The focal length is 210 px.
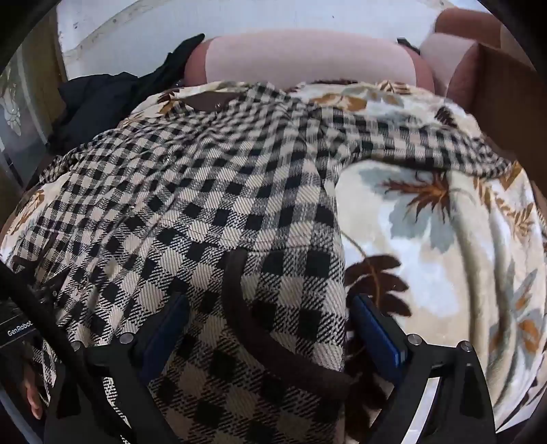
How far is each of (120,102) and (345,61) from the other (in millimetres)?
645

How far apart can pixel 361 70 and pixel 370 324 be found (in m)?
0.650

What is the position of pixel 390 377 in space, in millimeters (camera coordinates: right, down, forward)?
(48, 56, 59)

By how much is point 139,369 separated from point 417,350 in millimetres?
106

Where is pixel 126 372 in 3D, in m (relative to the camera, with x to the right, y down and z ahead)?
(-0.047, 0.046, 0.046)

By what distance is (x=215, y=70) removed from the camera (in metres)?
0.464

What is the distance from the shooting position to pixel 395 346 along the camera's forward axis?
0.064 m

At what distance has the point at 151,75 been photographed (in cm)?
47.1

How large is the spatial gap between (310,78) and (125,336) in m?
0.645

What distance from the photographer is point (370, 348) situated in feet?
0.270

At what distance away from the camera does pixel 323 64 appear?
17.03 inches

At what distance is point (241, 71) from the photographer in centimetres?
46.5

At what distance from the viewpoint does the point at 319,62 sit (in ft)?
1.417

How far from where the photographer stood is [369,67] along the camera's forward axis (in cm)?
41.4

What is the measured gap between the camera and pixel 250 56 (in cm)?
44.2

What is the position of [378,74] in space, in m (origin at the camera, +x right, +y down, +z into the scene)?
(0.316, -0.468, 0.418)
